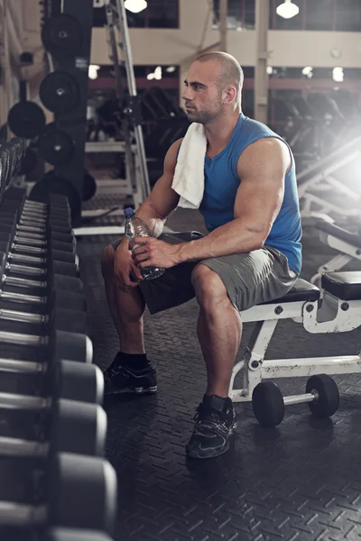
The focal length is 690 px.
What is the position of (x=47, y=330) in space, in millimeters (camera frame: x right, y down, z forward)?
(-291, 131, 1511)

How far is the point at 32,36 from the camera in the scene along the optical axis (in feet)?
31.8

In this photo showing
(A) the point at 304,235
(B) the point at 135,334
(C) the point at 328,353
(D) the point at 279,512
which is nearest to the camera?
(D) the point at 279,512

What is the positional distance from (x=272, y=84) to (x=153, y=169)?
8.25 m

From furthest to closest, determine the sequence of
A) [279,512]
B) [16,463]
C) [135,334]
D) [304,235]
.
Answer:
[304,235] > [135,334] > [279,512] > [16,463]

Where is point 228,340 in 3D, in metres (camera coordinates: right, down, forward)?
(0.12, 0.18, 1.75)

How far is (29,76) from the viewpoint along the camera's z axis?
9125 mm

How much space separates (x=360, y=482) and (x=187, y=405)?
23.5 inches

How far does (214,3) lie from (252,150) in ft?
41.6

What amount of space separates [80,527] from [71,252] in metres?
1.21

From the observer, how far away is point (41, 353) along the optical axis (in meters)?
1.50

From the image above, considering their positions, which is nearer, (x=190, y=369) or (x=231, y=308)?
(x=231, y=308)

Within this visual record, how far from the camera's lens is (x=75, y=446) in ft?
3.09

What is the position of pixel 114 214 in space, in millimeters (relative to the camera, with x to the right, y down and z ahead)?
(-552, -469, 5758)

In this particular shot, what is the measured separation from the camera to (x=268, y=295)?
73.7 inches

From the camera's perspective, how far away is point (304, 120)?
7.99 metres

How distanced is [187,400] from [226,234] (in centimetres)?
55

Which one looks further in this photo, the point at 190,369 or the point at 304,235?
the point at 304,235

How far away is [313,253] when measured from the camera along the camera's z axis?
4289 mm

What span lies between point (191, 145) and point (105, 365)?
0.80 metres

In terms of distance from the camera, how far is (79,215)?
4.88 meters

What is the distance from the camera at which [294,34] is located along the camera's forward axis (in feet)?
43.8

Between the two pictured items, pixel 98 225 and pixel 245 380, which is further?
pixel 98 225
